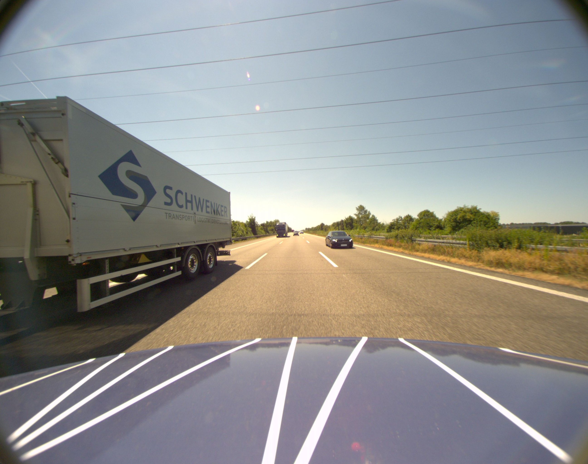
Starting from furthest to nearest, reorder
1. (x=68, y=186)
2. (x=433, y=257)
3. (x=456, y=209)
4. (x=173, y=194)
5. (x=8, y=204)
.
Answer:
(x=456, y=209)
(x=433, y=257)
(x=173, y=194)
(x=68, y=186)
(x=8, y=204)

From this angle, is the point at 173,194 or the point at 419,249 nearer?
the point at 173,194

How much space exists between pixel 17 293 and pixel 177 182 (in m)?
3.60

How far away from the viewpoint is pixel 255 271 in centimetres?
883

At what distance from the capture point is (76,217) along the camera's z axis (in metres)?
3.19

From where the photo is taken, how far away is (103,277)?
3.88 m

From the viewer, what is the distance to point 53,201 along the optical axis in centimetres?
325

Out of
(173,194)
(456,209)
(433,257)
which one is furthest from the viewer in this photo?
(456,209)

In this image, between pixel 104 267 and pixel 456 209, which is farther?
pixel 456 209

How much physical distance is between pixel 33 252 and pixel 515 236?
13666 millimetres

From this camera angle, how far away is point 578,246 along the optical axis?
19.9 ft

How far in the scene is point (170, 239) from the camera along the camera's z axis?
5.33 m

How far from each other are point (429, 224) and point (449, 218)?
6.33m

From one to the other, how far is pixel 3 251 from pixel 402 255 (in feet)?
45.4

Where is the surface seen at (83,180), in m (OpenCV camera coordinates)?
(-3.27, -0.83, 3.19)

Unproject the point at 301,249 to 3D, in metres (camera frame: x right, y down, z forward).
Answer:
(0.51, 1.31, 17.64)

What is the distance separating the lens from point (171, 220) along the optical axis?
541 centimetres

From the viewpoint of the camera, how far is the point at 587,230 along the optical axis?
19.7m

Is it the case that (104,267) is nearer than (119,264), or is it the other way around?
(104,267)

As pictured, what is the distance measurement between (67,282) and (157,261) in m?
2.25

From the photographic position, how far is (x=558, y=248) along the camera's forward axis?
6.26 metres

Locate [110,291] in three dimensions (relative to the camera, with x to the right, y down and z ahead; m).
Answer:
(-3.55, 1.09, 3.97)

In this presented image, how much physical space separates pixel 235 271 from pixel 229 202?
3.59 metres
